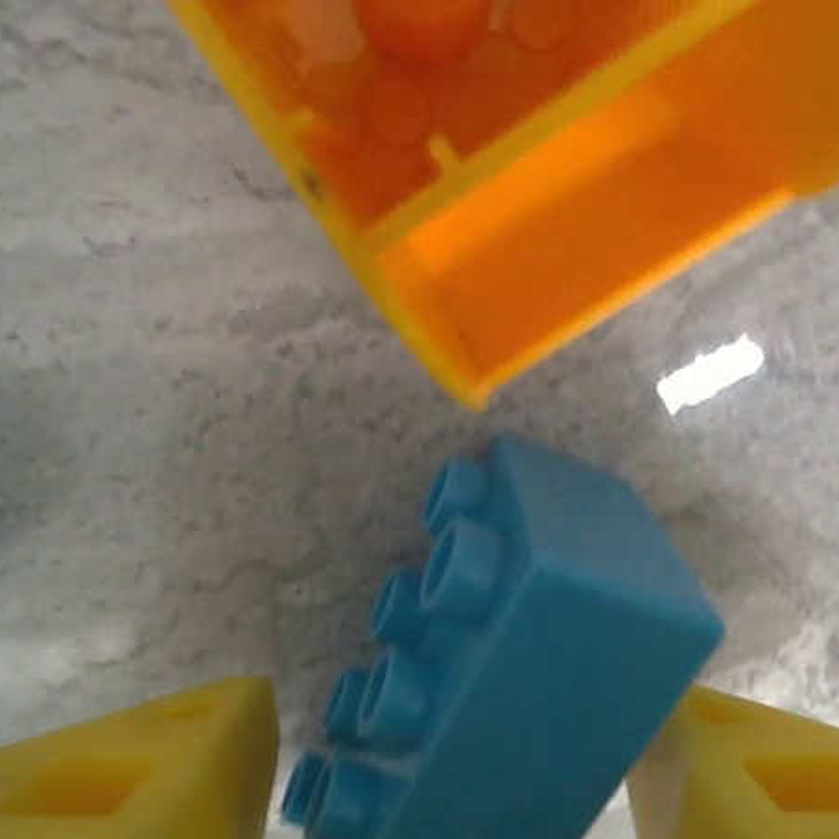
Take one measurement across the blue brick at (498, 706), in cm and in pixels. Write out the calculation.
Actual size ~ 2.6 cm
Edge pixels: (383, 650), (627, 770)
Size in pixels = sqrt((627 - 383)**2 + (770 - 650)**2) = 272 px
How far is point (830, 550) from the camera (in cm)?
9.6
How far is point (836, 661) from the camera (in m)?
0.102
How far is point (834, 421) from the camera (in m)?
0.089
